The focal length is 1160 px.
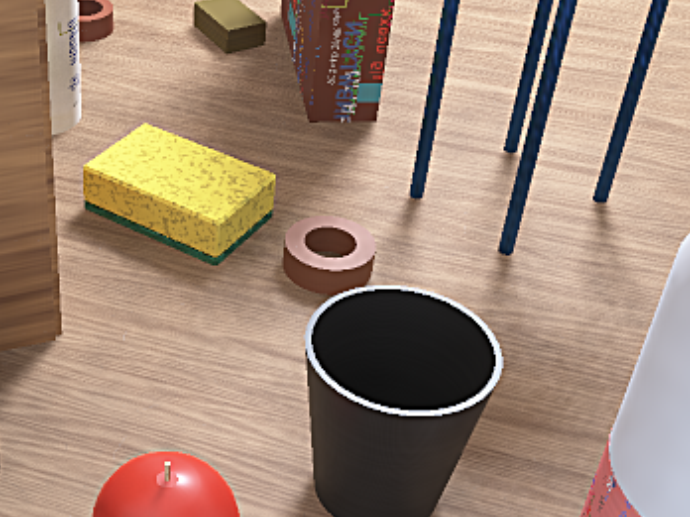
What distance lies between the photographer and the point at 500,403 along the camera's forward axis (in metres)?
0.650

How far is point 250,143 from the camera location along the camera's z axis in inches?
32.89

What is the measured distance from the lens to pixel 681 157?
2.882 ft

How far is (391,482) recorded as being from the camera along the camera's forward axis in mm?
533

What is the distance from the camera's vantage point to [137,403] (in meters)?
0.615

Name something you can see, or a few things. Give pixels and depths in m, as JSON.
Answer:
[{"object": "sponge", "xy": [179, 193], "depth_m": 0.717}]
